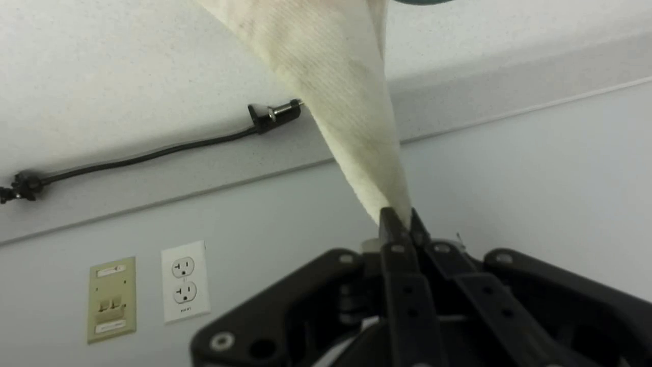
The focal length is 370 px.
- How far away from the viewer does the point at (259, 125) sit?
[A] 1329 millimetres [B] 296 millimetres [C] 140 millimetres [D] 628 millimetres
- D
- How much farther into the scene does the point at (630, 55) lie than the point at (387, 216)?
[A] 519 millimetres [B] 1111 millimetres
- A
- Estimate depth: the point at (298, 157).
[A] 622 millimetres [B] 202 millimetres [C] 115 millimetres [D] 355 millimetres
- A
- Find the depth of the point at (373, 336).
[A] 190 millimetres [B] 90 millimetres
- B
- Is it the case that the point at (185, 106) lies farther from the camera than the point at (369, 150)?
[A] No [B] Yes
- B
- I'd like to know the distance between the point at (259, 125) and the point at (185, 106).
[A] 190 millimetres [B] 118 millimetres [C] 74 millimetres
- B
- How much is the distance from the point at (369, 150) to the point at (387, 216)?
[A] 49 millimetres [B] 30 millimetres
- B
